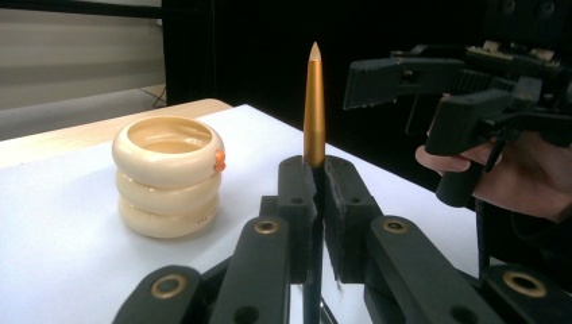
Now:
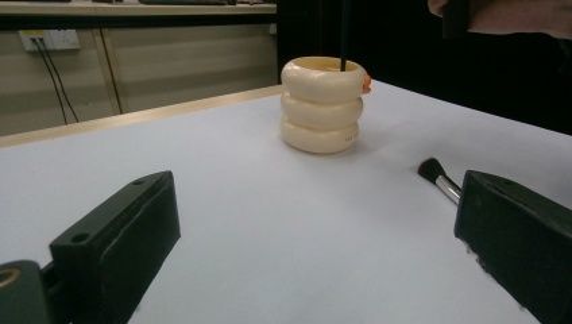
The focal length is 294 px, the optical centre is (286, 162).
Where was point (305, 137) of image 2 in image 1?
[146, 222]
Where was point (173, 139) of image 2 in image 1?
out of view
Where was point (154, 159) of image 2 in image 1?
out of view
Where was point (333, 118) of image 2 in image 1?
[178, 203]
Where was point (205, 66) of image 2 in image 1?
[71, 57]
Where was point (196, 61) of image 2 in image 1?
[57, 49]
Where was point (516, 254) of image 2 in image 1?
on the gripper
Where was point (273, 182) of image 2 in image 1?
[89, 302]
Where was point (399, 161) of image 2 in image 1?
hidden
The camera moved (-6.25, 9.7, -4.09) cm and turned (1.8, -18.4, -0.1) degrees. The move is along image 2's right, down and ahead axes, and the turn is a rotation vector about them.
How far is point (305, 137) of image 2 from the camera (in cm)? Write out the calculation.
Match in image 1: (146, 222)
Lens distortion: small
Without the rotation = (146, 222) rotated by (-1.8, 18.4, 0.1) degrees = (249, 226)
Parallax in y = 226 - 137 = 89 px
Pixels from centre = 226 - 162 = 64 px
Depth = (focal length · move down - pixels from centre · move ahead) / parallax = (294 · 9.7 - 64 · (-4.09)) / 89 = (2851.8 - (-261.76)) / 89 = 3113.56 / 89 = 35.0 cm
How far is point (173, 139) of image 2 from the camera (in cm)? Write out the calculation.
Match in image 1: out of view, so can't triangulate
Depth by eye ≈ 37.4 cm
